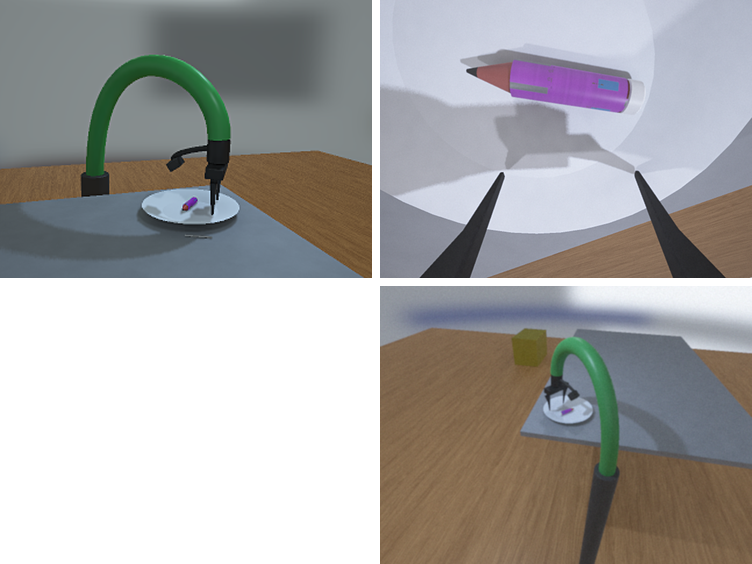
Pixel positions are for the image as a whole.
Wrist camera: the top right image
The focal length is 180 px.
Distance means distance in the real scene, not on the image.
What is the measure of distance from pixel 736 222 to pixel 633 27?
276.6 cm

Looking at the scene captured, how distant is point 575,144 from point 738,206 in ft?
8.083

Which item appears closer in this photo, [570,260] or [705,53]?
[705,53]

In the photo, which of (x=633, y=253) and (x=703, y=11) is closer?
(x=703, y=11)

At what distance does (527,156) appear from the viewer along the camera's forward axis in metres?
0.132

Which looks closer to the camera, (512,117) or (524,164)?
(512,117)

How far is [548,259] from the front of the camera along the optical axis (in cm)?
231.5

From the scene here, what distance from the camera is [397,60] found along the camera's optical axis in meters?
0.093

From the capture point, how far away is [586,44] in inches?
3.60

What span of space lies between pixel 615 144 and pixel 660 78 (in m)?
0.049

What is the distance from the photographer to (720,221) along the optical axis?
6.357 feet

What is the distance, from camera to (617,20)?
0.086 metres

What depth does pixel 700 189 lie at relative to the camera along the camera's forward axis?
6.46 inches

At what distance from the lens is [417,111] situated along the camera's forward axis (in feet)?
0.357

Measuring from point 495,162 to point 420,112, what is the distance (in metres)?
0.054

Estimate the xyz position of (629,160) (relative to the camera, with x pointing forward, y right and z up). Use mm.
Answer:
(131, 46, -16)

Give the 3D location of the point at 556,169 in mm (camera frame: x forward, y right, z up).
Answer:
(140, -8, -24)
